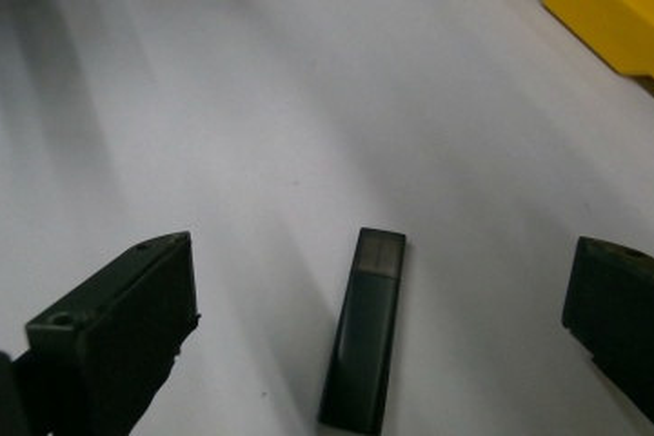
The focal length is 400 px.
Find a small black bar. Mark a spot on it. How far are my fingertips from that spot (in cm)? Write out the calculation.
Where the fingertips would meet: at (370, 240), depth ≈ 11.2 cm
Small black bar: at (351, 411), depth ≈ 11.0 cm
Forward = object depth - fingertip depth = 11.0 - 11.2 = -0.2 cm
Right of the fingertips ≈ -0.5 cm
Down from the fingertips ≈ 4.8 cm
Total distance = √(forward² + right² + down²) = √((-0.2)² + (-0.5)² + 4.8²) = 4.8 cm
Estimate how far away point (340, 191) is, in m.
0.149
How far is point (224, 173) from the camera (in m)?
0.155
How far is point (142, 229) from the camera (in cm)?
14.8
